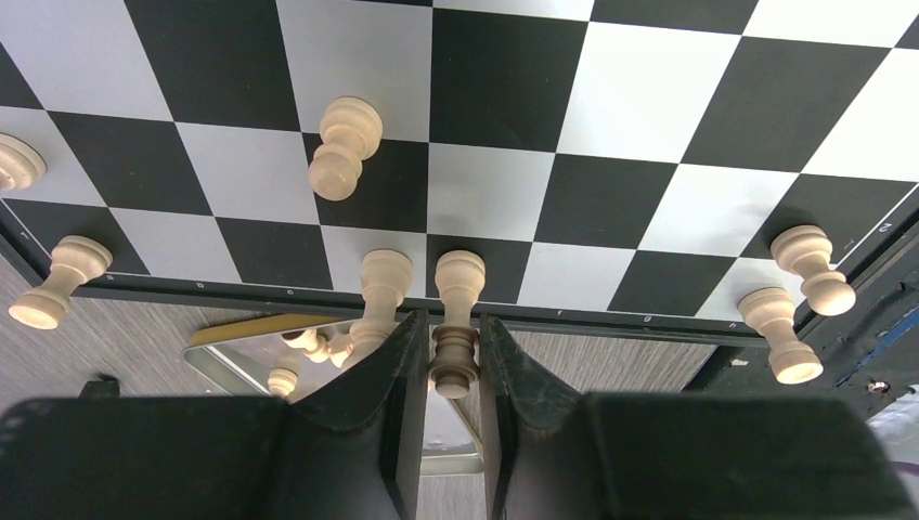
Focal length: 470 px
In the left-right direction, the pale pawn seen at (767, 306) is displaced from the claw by 11.4 centimeters right.
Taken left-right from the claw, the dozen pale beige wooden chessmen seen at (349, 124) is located 2.4 centimeters left.
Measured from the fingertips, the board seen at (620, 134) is 7.4 centimeters away.
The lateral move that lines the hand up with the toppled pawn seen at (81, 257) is 13.0 centimeters left.
